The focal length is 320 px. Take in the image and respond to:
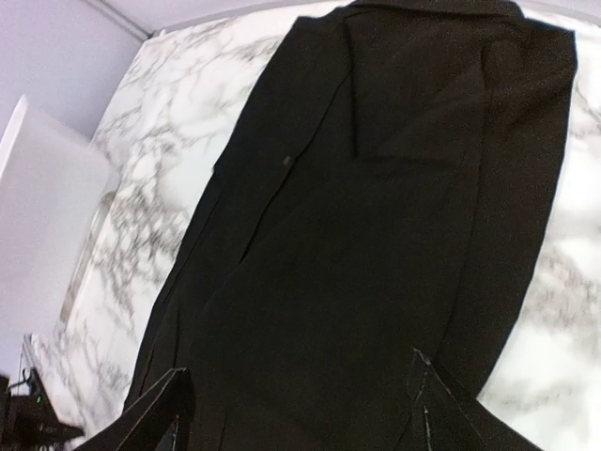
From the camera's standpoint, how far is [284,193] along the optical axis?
24.1 cm

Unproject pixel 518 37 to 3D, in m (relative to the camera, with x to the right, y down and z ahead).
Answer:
(0.165, -0.136, 0.169)

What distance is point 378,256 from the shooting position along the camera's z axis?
0.638 feet

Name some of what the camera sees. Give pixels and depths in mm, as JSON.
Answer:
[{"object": "shirt", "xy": [376, 235], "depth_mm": 198}]

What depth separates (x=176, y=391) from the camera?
7.8cm

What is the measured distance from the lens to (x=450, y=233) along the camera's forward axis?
0.578ft

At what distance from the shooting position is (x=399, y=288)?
0.185m

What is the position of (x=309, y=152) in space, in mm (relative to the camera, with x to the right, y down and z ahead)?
(12, -53, 240)

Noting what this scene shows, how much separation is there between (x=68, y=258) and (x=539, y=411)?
0.530 metres

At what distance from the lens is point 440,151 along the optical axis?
0.184m

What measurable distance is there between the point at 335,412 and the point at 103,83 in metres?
0.715

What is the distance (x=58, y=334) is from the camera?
16.79 inches

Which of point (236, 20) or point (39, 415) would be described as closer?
point (39, 415)

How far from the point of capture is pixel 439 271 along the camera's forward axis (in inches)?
6.91

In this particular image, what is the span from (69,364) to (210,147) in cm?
40.1

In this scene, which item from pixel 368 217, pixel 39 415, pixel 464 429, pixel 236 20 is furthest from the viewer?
pixel 236 20

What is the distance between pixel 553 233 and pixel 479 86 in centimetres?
10.5

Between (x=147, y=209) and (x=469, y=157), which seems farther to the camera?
(x=147, y=209)
